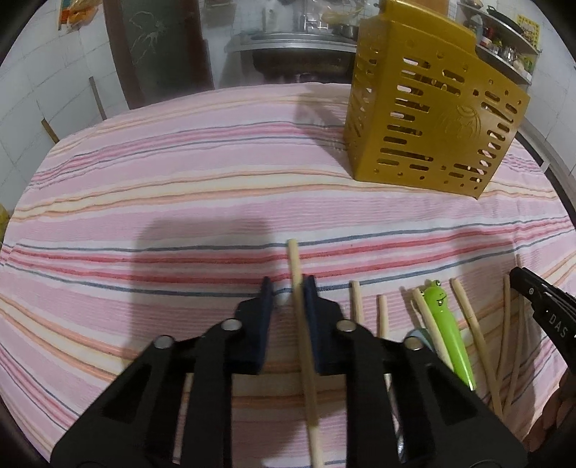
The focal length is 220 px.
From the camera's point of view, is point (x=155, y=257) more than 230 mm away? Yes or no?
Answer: No
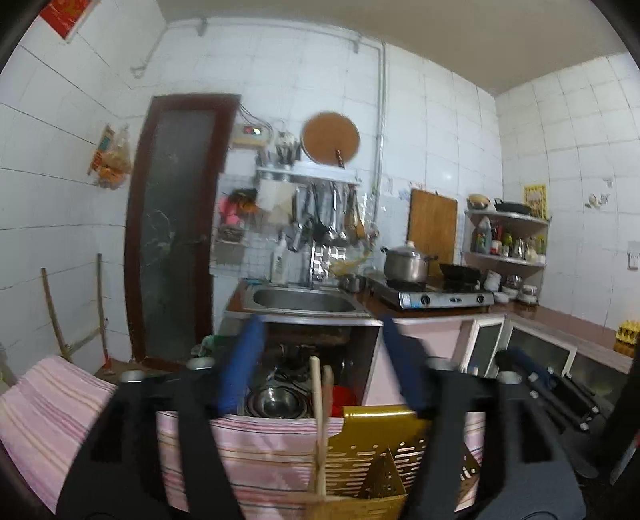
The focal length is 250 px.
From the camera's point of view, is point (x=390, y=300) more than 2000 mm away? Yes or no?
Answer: No
